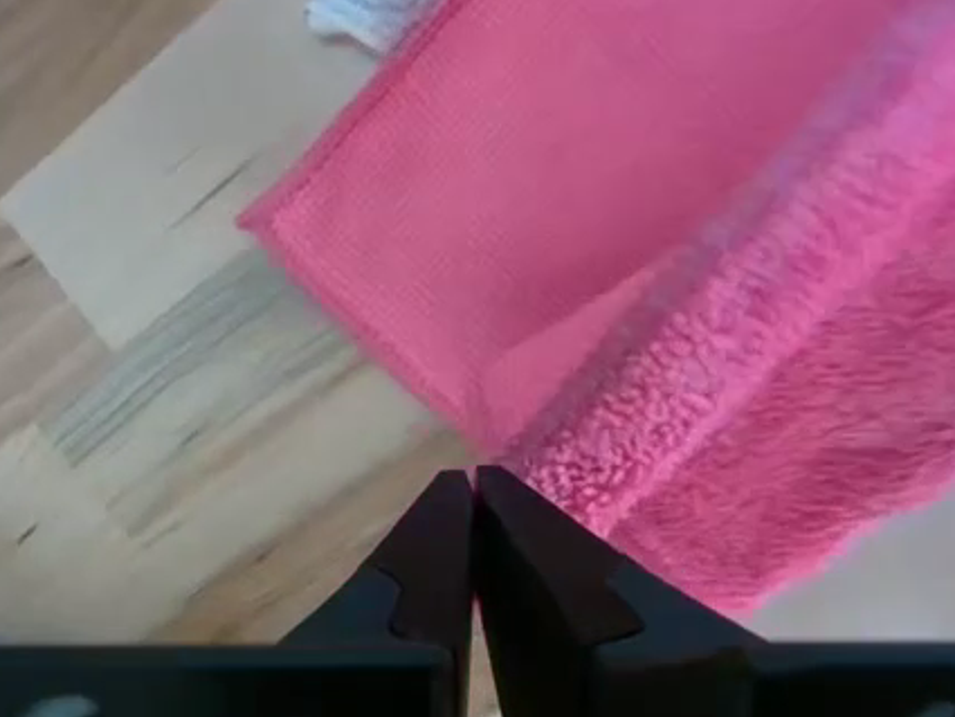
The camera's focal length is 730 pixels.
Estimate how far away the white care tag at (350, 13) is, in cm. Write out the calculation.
True size ≈ 2.4 cm
Endpoints: (306, 13), (421, 13)
Size in the image = 421 - 306 = 115 px
Distance = focal length × true size / size in the image = 730 × 2.4 / 115 = 15.2 cm
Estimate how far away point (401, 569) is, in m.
0.072
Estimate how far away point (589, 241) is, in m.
0.153
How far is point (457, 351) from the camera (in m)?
0.162
